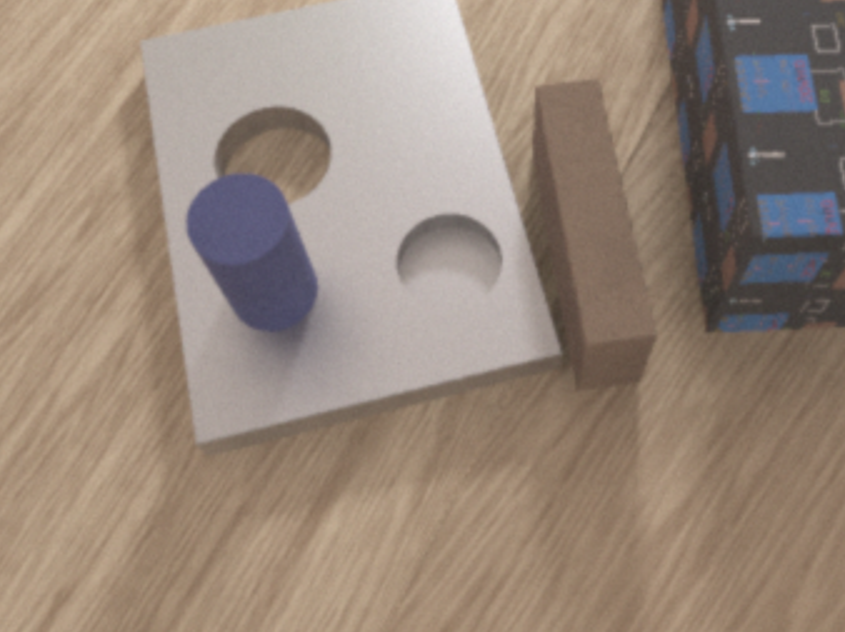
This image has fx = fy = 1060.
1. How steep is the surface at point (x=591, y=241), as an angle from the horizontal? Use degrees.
About 0°.
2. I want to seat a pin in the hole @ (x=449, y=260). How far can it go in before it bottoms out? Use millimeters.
About 13 mm.
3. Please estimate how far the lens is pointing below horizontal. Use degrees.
About 68°.
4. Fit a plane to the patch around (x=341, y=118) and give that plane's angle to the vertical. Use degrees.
About 89°.
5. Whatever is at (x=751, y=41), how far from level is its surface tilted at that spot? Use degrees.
About 0°.
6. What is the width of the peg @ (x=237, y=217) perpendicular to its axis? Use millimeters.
About 38 mm.
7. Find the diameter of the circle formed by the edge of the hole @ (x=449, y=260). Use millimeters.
About 47 mm.
